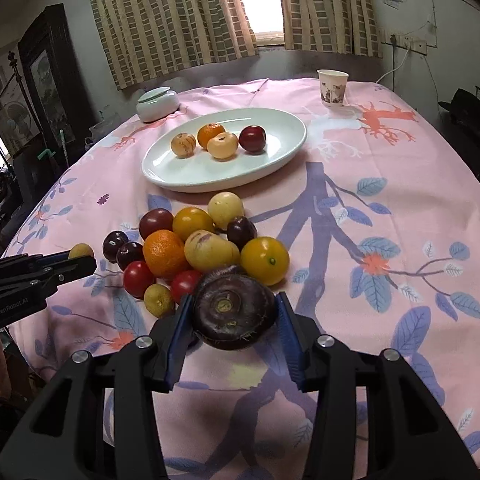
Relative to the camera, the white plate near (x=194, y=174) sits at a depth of 31.0 cm.
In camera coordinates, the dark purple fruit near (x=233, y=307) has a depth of 10.7 cm.
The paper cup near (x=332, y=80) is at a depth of 36.9 cm.
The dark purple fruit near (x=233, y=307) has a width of 4.0 cm.
